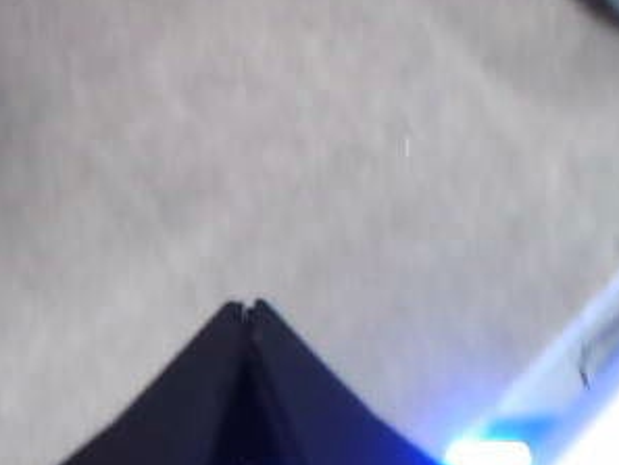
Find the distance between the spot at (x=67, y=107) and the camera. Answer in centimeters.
It's roughly 30.3 cm from the lens.
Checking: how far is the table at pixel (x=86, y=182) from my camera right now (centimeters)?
Around 30.3 cm.
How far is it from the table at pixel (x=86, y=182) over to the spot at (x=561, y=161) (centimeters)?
Estimated: 18.4 cm.
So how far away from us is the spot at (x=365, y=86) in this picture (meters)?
Approximately 0.346 m.
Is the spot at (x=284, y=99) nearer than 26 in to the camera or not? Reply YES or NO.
YES
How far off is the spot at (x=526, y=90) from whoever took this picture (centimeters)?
37.2 cm.
